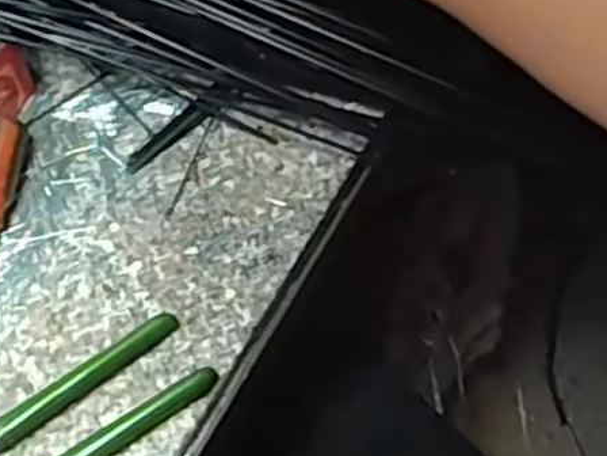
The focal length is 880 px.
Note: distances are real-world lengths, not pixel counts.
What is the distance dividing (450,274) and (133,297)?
1.922 feet

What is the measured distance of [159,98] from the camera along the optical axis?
0.516 meters

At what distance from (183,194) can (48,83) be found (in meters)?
0.111

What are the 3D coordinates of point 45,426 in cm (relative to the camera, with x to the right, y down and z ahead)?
(-12.3, 9.5, 42.3)

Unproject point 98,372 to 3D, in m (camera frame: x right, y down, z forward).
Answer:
(-0.099, 0.070, 0.430)

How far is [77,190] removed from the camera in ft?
1.590

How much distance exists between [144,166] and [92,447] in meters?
0.157

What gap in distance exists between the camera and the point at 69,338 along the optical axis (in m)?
0.446

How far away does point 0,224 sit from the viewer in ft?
1.528

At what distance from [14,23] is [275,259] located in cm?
18.5

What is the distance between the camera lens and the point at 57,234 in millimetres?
472

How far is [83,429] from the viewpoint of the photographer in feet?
1.389

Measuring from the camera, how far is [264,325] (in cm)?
45.2

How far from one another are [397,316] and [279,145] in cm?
51.2

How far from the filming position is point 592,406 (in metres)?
1.248

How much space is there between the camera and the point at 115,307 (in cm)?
45.3

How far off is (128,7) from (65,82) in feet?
0.216

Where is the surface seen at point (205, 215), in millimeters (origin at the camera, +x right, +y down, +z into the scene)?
(-53, -7, 478)
